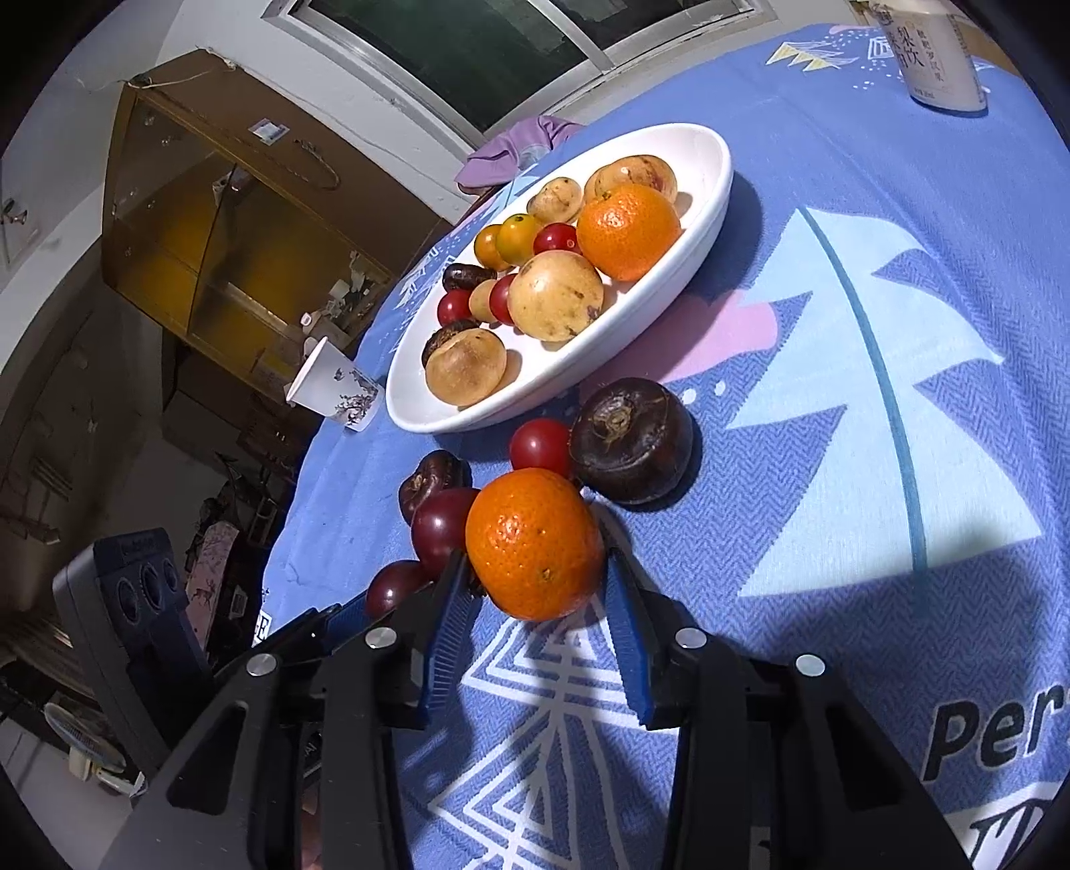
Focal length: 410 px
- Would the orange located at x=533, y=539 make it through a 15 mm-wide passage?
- no
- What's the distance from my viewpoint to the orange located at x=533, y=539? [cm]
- approx. 10.5 cm
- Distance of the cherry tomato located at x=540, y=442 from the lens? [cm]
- approx. 14.6 cm
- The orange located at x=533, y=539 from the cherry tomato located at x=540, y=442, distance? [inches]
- approx. 1.9 in
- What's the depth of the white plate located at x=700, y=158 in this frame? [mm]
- approx. 167 mm
